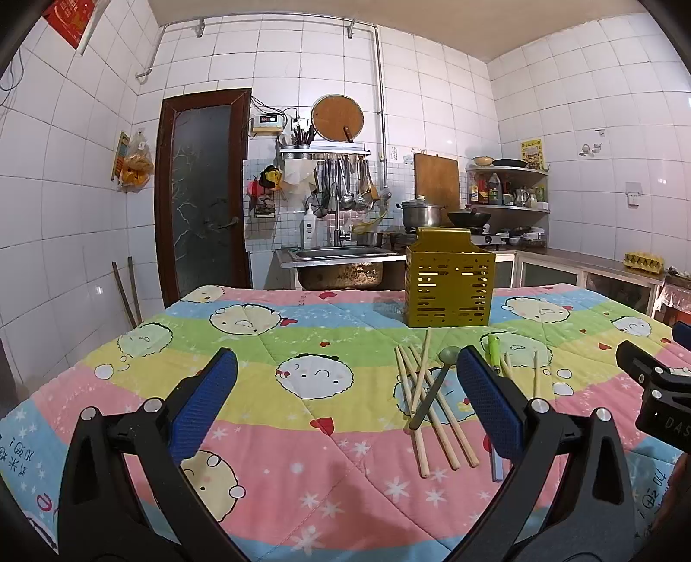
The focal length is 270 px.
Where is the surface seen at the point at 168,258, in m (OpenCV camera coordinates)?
(-1.185, -0.112, 1.498)

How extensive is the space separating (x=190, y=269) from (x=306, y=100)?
1.40 metres

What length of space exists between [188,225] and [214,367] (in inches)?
69.51

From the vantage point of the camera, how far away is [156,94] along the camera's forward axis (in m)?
1.19

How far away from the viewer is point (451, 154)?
1951 mm

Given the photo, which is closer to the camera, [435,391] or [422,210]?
[435,391]

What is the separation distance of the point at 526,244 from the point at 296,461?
86.17 inches

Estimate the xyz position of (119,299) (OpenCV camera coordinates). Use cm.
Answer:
(-137.3, 15.0, 118.2)

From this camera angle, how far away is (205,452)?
167 millimetres

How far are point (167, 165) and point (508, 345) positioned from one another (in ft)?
6.39

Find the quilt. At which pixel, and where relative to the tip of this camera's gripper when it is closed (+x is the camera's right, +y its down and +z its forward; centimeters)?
(277,437), offset (-6.1, 10.9, 7.0)

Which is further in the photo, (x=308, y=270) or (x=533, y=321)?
(x=308, y=270)

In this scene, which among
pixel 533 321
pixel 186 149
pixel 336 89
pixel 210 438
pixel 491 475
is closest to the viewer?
pixel 491 475

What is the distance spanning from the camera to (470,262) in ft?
1.35

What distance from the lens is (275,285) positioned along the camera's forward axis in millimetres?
1731

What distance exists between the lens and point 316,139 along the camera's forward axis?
1606 mm

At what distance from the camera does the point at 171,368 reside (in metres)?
0.28

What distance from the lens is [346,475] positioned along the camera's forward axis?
6.31 inches
